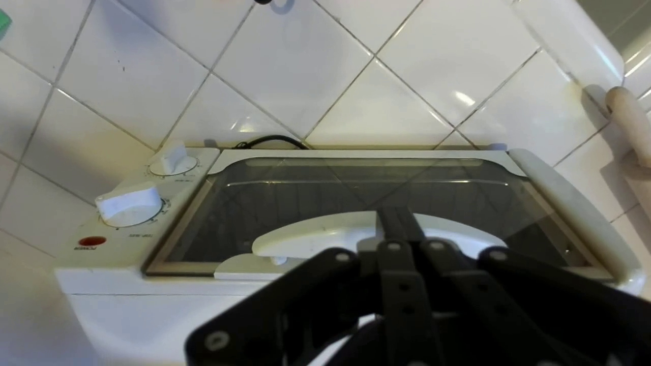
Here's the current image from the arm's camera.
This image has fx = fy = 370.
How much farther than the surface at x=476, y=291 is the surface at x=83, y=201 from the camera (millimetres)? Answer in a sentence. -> Seen from the camera, the surface at x=83, y=201 lies further off than the surface at x=476, y=291 by about 345 millimeters.
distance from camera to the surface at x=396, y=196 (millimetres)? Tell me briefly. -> The surface at x=396, y=196 is at a depth of 308 millimeters.
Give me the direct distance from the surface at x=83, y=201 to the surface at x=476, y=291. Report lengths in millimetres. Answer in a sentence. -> The 3D distance between the surface at x=83, y=201 and the surface at x=476, y=291 comes to 475 millimeters.
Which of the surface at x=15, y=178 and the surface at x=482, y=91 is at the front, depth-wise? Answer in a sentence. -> Of the surface at x=15, y=178 and the surface at x=482, y=91, the one in front from the camera's view is the surface at x=482, y=91.
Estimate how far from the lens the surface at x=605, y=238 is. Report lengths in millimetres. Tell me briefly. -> The surface at x=605, y=238 is at a depth of 234 millimeters.
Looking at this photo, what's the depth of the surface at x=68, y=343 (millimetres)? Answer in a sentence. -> The distance between the lens and the surface at x=68, y=343 is 461 millimeters.
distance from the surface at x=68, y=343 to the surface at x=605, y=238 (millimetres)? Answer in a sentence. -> A straight line from the surface at x=68, y=343 to the surface at x=605, y=238 would be 568 millimeters long.
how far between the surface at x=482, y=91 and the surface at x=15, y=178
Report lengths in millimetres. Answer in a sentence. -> Between the surface at x=482, y=91 and the surface at x=15, y=178, the distance is 519 millimeters.
